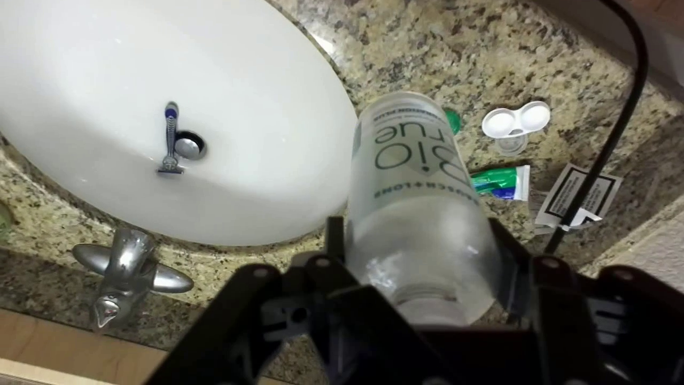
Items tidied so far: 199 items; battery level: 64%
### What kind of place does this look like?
It looks like a bathroom counter with a speckled stone surface around a sink.

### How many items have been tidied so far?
So far, 199 items have been tidied.

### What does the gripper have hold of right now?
The gripper is holding a clear bottle with a label on it.

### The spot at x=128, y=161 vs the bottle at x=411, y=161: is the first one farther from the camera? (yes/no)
Yes

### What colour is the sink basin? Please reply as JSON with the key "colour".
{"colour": "white"}

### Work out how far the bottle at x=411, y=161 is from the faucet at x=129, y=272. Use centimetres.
42.2 cm

